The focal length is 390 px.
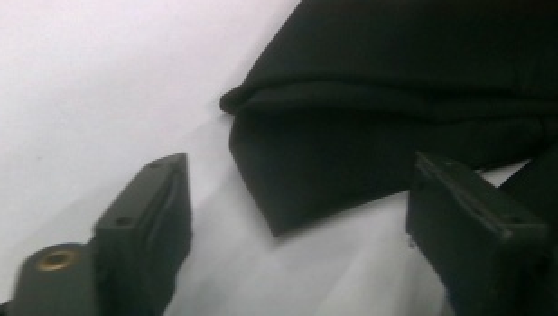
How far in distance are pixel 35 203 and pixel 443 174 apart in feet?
0.36

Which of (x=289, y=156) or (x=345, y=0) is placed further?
(x=345, y=0)

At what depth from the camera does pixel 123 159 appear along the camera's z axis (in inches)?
4.89

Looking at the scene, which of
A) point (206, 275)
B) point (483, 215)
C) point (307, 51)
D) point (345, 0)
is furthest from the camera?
point (345, 0)

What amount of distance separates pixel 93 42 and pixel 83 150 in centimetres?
4.9

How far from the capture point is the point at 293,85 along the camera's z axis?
125 mm

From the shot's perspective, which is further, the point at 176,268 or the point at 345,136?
the point at 345,136

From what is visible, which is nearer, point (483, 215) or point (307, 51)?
point (483, 215)

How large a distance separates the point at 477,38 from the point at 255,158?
0.363 feet

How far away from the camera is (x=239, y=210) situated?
0.399ft

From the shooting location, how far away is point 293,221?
11.4cm

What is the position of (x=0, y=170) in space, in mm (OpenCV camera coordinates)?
(-85, 4, 115)

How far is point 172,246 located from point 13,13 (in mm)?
129

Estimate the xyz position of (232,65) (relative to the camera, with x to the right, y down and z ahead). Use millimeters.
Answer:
(-18, -36, 152)

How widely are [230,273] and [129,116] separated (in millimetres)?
64

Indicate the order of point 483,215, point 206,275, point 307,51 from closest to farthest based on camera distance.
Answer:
point 483,215 → point 206,275 → point 307,51

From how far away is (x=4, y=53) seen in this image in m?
0.14

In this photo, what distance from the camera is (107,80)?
139 mm

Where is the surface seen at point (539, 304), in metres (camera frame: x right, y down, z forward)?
(0.042, 0.024, 0.064)

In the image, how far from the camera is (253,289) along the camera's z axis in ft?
0.36

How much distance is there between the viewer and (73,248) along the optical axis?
0.07 m

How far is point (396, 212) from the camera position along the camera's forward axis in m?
0.12

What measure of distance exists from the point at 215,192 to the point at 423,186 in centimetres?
6.2
